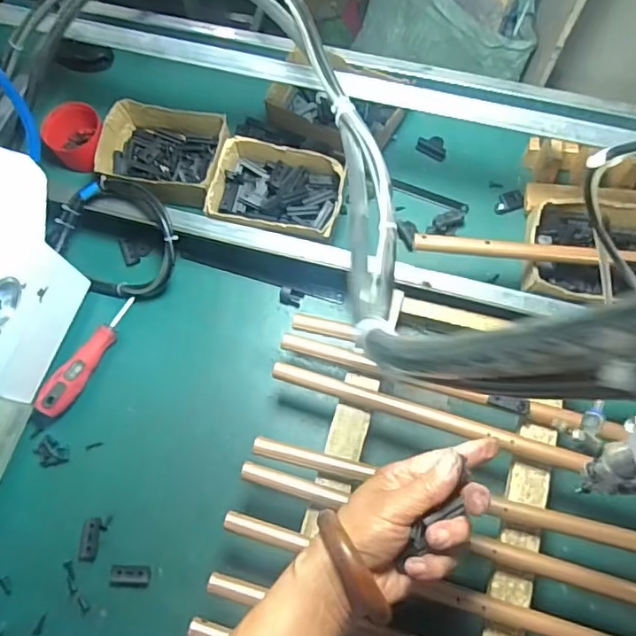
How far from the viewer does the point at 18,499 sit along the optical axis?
1.890 ft

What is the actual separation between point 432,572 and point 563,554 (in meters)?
0.218

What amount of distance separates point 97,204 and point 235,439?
0.294m

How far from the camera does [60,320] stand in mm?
592

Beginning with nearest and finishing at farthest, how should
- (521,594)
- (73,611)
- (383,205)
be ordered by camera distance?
(383,205) < (521,594) < (73,611)

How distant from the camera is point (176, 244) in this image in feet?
1.982

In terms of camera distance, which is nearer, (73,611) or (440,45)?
(73,611)

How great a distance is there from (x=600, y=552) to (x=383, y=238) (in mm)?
370

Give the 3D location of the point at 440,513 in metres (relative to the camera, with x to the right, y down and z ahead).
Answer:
(0.083, 0.132, 0.395)

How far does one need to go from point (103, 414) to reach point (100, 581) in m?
0.157

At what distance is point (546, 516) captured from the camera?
485mm

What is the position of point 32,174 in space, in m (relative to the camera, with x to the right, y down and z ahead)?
(-0.244, -0.123, 0.483)

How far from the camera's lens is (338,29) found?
173.7 cm

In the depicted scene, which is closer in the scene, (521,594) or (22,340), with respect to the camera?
(521,594)

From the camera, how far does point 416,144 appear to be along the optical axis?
66.6 centimetres

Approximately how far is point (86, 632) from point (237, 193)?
1.483 feet

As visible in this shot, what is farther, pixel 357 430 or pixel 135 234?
pixel 135 234

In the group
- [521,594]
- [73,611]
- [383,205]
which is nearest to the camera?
[383,205]

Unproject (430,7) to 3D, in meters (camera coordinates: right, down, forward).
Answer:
(0.172, -0.473, 0.850)

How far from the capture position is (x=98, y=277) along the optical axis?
2.088 ft

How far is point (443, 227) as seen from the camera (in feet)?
2.064

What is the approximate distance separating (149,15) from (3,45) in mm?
223

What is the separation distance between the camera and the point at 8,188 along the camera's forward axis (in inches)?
18.37
